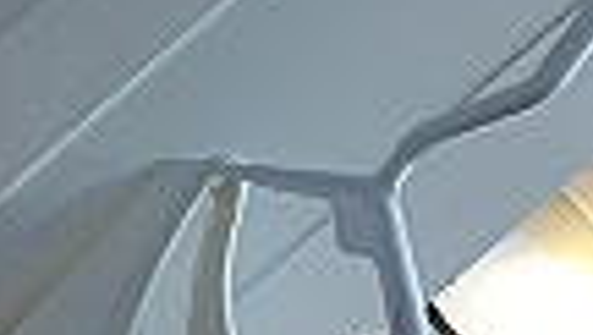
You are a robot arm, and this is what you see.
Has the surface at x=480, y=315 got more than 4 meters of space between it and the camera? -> No
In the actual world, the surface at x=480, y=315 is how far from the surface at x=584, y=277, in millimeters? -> 623 millimeters
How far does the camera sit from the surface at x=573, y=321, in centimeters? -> 280.3 centimeters
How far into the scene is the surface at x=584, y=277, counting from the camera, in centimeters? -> 280.4 centimeters
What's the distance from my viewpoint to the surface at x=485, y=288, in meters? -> 2.930 meters
